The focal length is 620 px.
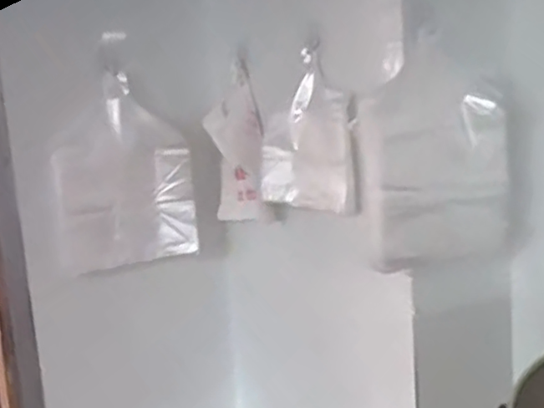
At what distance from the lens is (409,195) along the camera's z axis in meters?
0.850

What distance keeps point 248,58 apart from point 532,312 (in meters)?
0.666

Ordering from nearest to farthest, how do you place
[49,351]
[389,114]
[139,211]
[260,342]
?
[389,114], [139,211], [49,351], [260,342]

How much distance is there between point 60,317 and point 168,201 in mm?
320

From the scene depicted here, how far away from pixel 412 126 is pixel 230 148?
464 mm

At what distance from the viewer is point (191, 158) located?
1.230m

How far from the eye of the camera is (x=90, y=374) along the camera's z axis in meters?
1.413

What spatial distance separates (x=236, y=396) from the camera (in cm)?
160.0

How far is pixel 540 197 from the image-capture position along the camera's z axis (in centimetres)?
101.0

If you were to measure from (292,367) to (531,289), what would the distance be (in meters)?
0.758

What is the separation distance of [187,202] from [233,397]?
61.0 cm

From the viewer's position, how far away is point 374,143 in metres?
0.820

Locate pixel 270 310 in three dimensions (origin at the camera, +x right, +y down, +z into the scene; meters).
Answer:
(-0.004, 0.264, 1.527)

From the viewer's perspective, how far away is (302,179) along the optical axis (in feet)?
3.414

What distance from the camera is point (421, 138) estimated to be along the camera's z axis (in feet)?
2.805

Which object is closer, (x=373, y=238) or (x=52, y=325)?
(x=373, y=238)

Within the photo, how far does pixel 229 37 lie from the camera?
1288 mm

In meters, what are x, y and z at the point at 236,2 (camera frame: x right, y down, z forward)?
(-0.071, -0.408, 1.246)

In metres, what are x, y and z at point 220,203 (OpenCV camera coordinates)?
(-0.110, -0.001, 1.305)

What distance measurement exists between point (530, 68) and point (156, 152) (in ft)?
2.455

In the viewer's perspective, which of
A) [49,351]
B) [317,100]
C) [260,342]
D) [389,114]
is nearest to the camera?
[389,114]

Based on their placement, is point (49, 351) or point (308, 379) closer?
point (49, 351)
